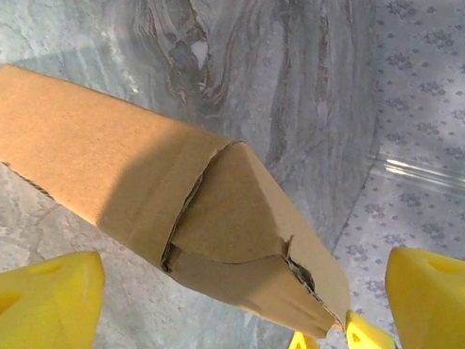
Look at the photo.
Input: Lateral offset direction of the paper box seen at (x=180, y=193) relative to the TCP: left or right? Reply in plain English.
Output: In the photo, the paper box seen at (x=180, y=193) is found to the left of the gripper.
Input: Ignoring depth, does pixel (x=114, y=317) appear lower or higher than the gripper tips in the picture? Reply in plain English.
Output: In the picture, pixel (x=114, y=317) appears lower than the gripper tips.
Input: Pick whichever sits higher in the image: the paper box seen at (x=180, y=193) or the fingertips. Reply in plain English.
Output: In the image, the paper box seen at (x=180, y=193) appears higher than the fingertips.
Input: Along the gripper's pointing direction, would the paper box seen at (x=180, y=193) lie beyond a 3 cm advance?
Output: No.
